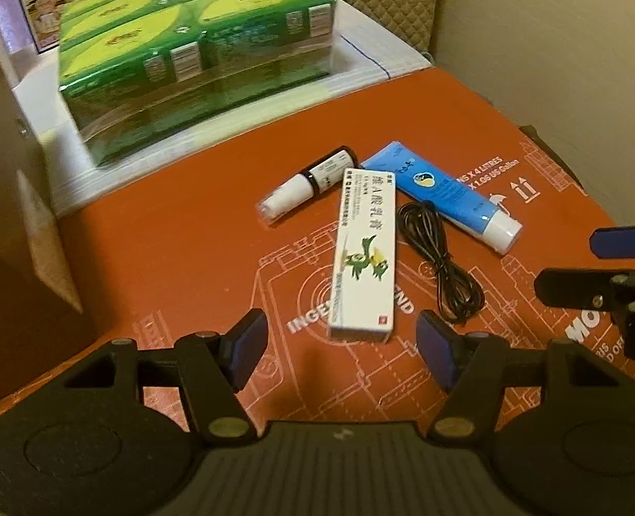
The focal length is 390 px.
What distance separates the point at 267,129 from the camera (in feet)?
1.14

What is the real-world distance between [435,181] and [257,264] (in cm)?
15.9

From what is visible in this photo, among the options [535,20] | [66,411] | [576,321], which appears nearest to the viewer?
[66,411]

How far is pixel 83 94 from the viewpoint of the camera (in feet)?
0.82

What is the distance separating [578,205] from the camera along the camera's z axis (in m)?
0.30

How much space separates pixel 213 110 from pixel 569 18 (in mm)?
755

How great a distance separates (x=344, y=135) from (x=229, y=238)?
14.6 cm

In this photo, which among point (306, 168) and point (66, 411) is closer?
point (66, 411)

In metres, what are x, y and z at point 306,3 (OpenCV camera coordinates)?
(-0.014, -0.233, 0.300)

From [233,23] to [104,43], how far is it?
12.1 centimetres

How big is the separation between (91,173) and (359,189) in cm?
25.1

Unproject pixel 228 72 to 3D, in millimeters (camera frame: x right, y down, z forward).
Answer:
(-83, -165, 312)

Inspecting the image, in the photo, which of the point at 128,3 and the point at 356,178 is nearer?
the point at 356,178

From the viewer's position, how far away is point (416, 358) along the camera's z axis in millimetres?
240

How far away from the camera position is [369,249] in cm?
25.1

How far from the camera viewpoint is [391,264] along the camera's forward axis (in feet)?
0.81

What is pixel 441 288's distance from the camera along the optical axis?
256mm

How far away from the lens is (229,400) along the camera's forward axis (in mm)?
74

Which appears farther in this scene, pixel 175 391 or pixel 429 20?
pixel 429 20

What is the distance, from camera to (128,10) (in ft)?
0.98

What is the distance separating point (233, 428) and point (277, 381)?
17.6 cm

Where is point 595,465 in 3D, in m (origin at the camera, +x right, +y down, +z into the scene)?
(0.043, 0.035, 0.043)

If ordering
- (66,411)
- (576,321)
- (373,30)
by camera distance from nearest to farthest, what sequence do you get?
(66,411)
(576,321)
(373,30)
